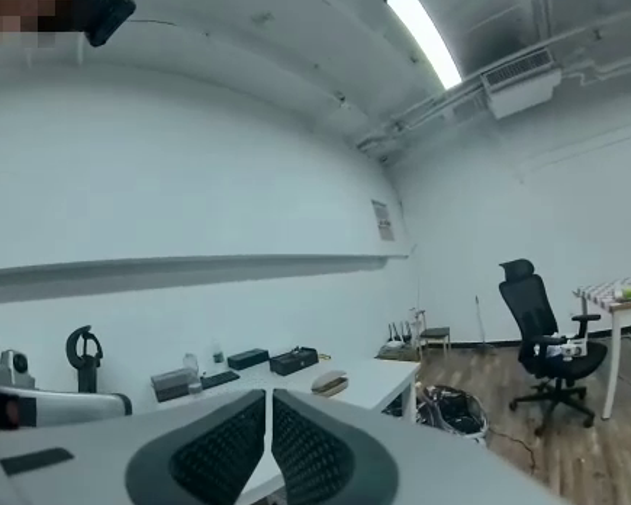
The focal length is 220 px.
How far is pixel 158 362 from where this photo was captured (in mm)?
927

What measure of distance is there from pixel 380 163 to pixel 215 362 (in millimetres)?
3477

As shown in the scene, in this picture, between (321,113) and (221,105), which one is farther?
(321,113)

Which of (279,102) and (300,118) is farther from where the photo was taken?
(300,118)

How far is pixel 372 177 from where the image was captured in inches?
118.29

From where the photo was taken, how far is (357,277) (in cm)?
240.2

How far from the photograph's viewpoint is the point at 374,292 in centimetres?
257.7

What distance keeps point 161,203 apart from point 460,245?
10.658ft

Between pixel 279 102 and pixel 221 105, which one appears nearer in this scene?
pixel 221 105

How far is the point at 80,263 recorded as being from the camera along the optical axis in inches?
27.42

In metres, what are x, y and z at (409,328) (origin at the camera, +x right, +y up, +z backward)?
(1.177, -0.896, -2.547)

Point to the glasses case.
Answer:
(330, 383)

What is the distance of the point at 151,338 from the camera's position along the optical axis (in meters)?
0.940

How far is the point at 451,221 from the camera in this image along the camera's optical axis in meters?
2.841

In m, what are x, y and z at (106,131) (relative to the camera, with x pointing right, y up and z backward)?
(-1.197, 0.795, -0.897)

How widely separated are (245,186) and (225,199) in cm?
21.2

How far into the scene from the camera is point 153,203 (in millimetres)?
1027

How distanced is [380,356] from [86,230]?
9.159ft
